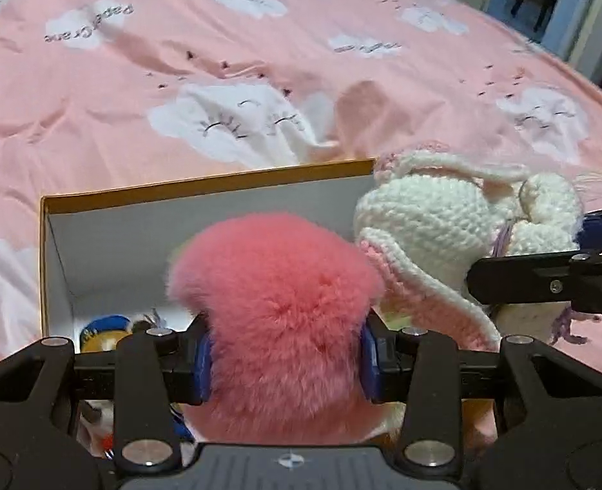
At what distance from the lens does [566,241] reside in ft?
0.546

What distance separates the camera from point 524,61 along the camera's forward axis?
99.6 centimetres

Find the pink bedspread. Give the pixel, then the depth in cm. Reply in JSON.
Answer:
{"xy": [30, 77], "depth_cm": 56.1}

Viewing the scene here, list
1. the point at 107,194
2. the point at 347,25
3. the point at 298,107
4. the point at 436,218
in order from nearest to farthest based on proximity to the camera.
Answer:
the point at 436,218
the point at 107,194
the point at 298,107
the point at 347,25

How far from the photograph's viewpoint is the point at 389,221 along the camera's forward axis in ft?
0.560

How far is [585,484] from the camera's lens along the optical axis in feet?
0.169

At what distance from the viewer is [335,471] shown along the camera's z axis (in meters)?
0.061

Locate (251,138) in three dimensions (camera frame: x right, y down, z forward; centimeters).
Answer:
(-5.9, -12.6, 56.1)

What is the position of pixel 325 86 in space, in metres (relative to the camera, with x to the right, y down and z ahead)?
(0.031, -0.199, 0.586)

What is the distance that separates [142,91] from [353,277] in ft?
1.664

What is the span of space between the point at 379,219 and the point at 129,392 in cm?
11.7

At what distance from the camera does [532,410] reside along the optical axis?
2.72 inches

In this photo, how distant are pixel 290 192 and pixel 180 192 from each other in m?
0.091

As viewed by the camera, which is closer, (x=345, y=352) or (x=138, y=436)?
(x=138, y=436)

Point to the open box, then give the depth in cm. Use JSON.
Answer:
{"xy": [185, 196], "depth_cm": 34.8}

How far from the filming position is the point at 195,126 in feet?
1.785

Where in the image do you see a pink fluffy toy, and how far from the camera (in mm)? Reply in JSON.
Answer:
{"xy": [281, 316], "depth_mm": 108}

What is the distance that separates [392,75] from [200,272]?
0.528 meters

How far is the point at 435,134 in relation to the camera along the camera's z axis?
52.9cm

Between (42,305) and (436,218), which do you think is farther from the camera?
(42,305)
